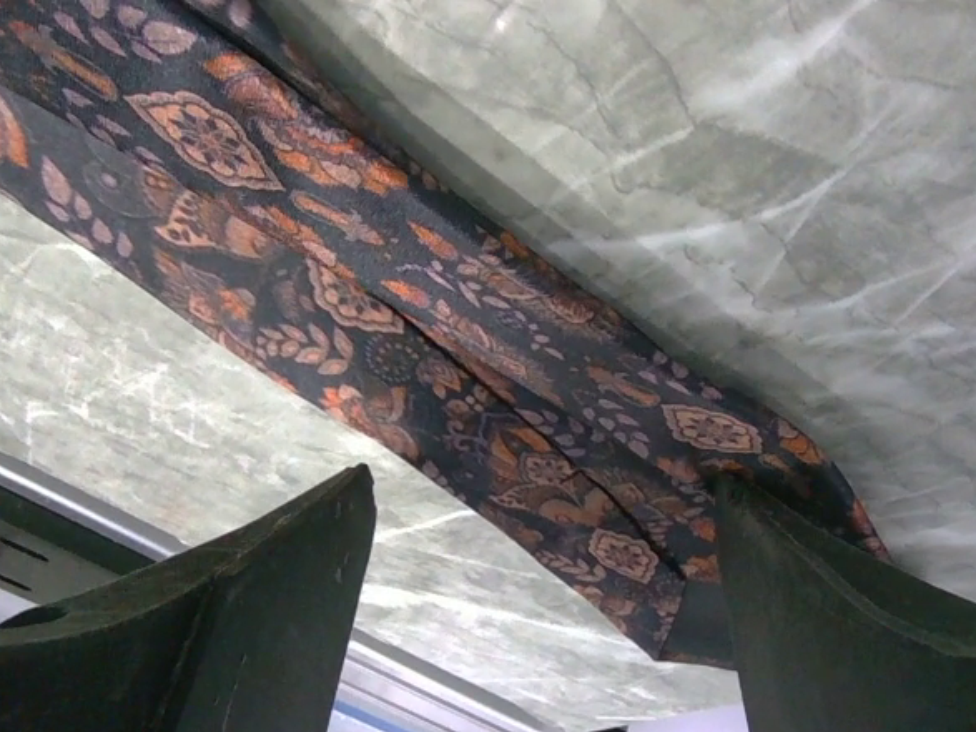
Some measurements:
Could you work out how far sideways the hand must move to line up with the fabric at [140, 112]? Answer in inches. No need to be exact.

Left 2in.

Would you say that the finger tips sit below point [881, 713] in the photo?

No.

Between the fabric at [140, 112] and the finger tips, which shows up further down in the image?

The finger tips.

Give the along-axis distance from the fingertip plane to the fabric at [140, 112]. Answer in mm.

17mm.

